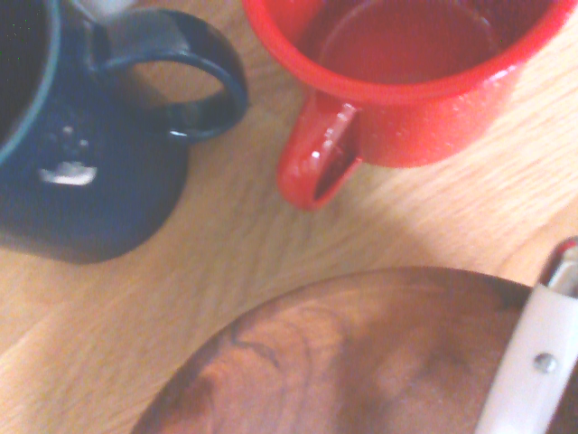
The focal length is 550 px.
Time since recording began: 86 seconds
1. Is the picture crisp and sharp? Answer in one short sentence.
No, it looks somewhat soft and grainy.
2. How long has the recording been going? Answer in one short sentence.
The recording has been going for 86 seconds.
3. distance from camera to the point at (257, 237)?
21.5 cm.
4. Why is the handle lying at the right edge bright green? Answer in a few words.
It's white, not green.
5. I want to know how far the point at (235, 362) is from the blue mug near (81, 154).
7.4 cm.
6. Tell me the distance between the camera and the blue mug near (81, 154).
15.4 cm.
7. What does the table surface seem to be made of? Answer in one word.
Wood
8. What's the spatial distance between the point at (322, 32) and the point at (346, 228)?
7.8 cm.
